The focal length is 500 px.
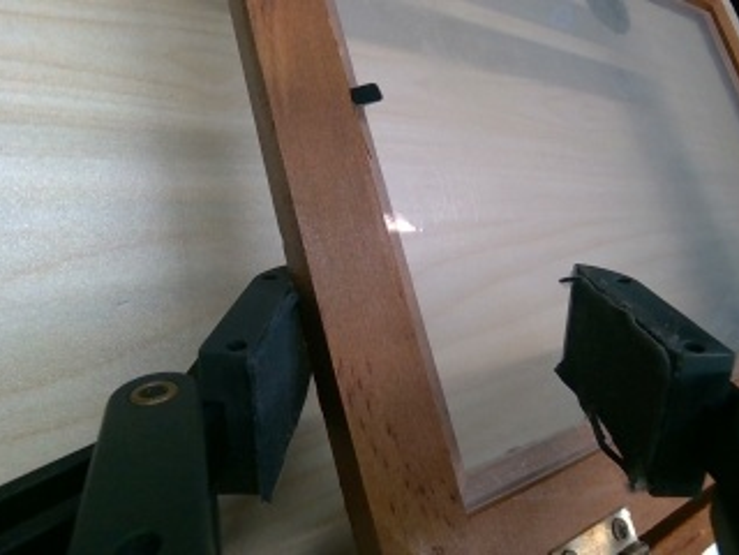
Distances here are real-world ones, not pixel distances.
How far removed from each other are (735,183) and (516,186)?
8.44 inches

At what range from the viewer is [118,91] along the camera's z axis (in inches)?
4.91

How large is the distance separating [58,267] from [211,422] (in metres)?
0.06

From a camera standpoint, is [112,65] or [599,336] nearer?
[599,336]

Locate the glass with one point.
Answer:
[555, 149]

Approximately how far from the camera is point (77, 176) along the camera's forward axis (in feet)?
0.37

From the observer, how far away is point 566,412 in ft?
0.55

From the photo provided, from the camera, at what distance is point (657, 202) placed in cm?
24.8

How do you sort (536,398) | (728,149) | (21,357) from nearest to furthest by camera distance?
(21,357) < (536,398) < (728,149)

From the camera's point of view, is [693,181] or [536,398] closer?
[536,398]

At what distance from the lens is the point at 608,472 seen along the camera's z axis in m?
0.09

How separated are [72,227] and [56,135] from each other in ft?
0.07

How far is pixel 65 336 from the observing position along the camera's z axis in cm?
10.3

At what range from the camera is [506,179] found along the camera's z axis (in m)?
0.19

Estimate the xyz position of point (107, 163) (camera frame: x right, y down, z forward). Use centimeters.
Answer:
(-6.0, -2.6, 11.8)

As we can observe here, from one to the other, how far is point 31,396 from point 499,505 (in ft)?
0.29

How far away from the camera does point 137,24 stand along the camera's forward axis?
132 millimetres

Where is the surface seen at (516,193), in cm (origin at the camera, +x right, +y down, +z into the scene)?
(5.7, -3.3, 19.1)
